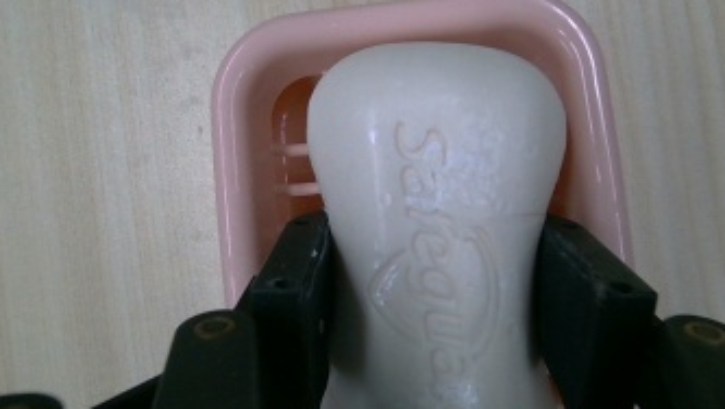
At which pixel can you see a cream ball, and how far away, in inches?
Cream ball not visible
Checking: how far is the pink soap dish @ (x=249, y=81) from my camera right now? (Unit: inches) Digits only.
4.0
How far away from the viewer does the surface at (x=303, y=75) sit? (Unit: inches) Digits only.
4.1
